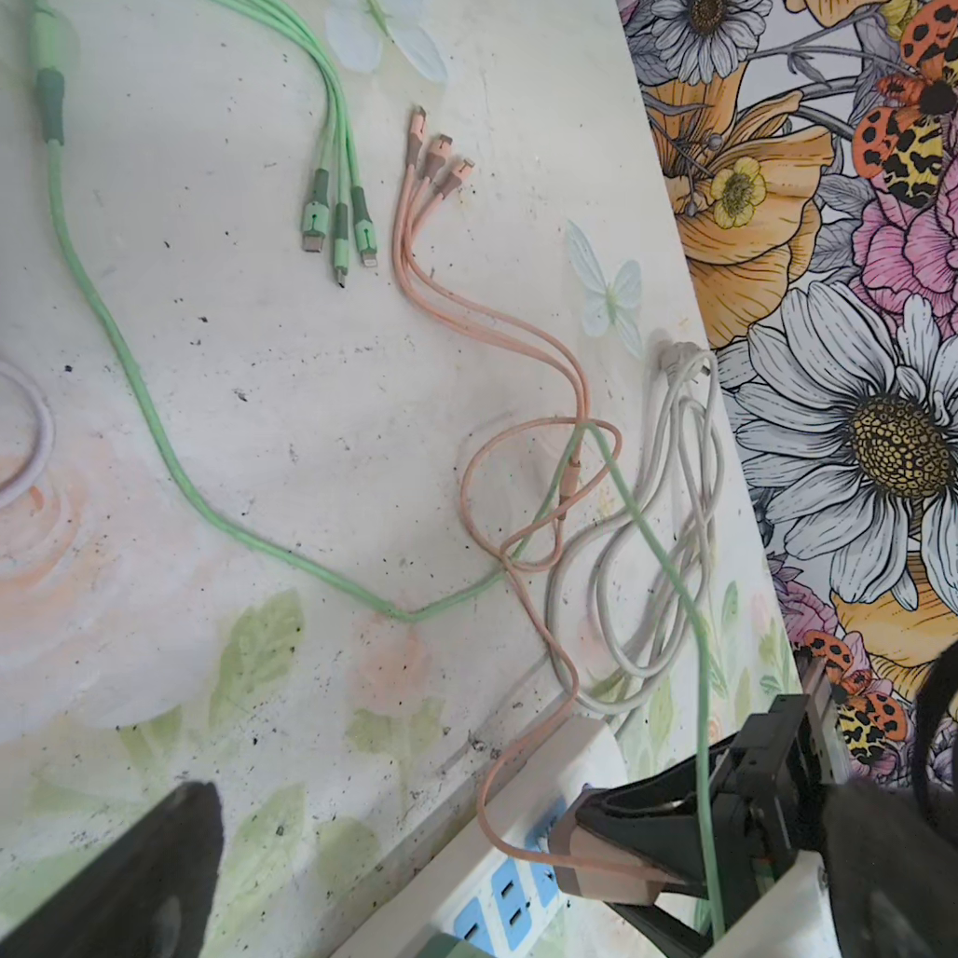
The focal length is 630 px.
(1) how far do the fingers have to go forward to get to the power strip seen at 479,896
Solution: 9.9 cm
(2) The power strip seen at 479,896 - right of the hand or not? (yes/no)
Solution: no
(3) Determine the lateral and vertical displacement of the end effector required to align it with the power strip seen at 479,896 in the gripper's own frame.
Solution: left: 2.2 cm; down: 18.6 cm
